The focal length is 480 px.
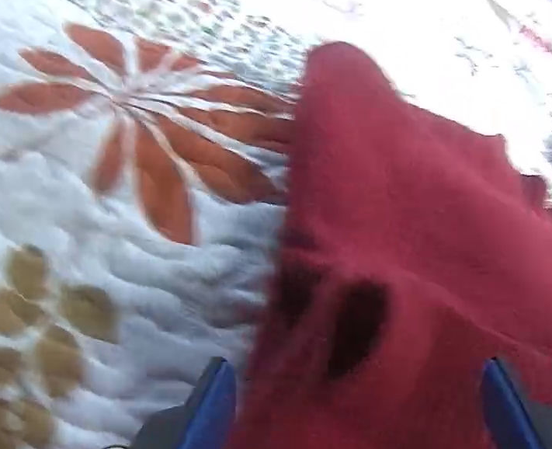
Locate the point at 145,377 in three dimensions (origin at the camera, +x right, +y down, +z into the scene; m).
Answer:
(-0.055, 0.061, 0.183)

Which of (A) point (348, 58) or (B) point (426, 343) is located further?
(A) point (348, 58)

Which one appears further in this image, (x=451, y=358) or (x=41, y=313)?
(x=451, y=358)

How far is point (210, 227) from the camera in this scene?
0.713 feet

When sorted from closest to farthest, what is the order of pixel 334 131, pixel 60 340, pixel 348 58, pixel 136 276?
pixel 60 340 → pixel 136 276 → pixel 334 131 → pixel 348 58

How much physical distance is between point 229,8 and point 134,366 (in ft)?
1.054

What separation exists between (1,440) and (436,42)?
2.532 ft

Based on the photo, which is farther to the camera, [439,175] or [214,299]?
[439,175]

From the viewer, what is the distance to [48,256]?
0.601 ft

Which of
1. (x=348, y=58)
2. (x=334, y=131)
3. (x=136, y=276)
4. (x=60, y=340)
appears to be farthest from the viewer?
(x=348, y=58)

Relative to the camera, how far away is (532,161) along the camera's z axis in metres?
0.639

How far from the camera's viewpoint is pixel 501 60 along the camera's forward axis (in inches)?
29.86

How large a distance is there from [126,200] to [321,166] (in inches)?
3.67

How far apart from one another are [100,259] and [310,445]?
116 millimetres

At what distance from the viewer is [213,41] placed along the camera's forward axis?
35.1 cm

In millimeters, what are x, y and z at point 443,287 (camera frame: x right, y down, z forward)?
(80, 30, 217)

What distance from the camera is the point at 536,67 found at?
2.531 ft

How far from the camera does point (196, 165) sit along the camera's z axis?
227mm

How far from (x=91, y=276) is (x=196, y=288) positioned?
0.153 ft

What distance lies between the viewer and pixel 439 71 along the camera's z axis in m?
0.670

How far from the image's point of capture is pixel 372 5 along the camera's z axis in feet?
2.304

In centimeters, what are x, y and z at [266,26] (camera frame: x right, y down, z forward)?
(-1.3, -17.9, 40.8)

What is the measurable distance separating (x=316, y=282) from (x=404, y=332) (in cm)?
4.7
